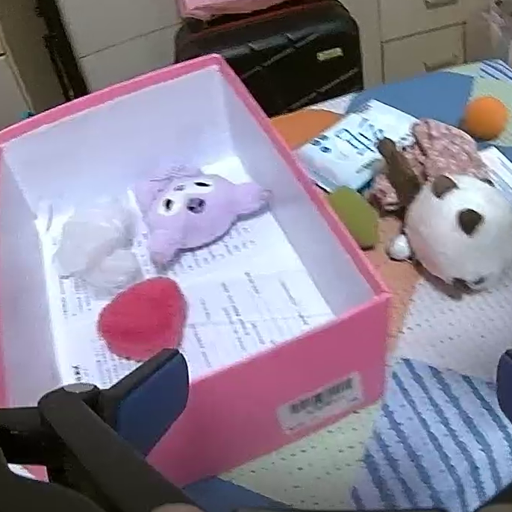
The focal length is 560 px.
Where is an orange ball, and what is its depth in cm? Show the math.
Location: (484, 116)
Edges: (464, 108), (506, 127)
Apparent span = √((506 - 464)² + (127 - 108)²) = 46 px
Physical span ≈ 4.3 cm
Distance from the camera = focal length · physical span / apparent span = 560 · 4.3 / 46 = 52.3 cm
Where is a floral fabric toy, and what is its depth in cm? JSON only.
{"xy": [435, 155], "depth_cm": 41.1}
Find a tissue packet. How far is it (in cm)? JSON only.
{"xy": [348, 143], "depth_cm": 48.9}
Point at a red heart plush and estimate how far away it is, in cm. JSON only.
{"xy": [142, 319], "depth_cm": 34.7}
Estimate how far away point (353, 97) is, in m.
0.572
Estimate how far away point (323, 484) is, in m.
0.296
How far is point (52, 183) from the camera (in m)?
0.436
